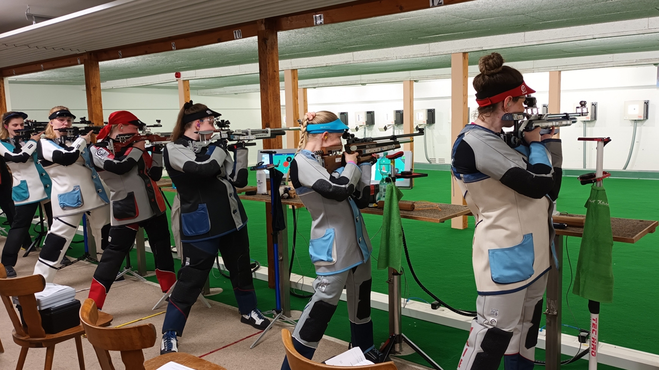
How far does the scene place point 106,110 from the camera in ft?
47.9

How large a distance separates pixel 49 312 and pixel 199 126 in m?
1.48

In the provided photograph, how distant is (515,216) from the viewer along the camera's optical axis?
216 cm

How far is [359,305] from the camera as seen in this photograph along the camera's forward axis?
2.97 metres

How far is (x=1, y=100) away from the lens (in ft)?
27.2

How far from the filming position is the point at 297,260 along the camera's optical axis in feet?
17.4

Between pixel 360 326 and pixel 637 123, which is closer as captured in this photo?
pixel 360 326

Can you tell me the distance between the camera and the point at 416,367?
124 inches

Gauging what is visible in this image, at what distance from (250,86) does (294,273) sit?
10.2 metres

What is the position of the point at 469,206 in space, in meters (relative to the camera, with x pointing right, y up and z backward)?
(0.69, -0.11, -2.46)

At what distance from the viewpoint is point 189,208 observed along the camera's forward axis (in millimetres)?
3453

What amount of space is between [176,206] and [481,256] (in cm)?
280

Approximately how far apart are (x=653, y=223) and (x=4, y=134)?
6.24 meters

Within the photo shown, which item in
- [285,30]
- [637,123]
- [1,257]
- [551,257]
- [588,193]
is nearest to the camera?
[551,257]

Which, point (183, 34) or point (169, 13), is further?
point (183, 34)

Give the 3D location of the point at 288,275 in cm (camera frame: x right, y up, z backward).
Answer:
(-34, -76, -415)

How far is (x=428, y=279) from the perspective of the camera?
490 centimetres

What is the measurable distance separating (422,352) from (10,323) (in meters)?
3.38

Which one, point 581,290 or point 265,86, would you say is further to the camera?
point 265,86

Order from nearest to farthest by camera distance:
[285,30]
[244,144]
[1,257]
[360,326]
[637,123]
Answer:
[360,326] → [244,144] → [285,30] → [1,257] → [637,123]

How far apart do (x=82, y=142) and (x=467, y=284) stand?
12.5 ft

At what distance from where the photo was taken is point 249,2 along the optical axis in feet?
12.7

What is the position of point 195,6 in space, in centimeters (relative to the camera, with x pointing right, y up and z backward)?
(-108, 144, -398)
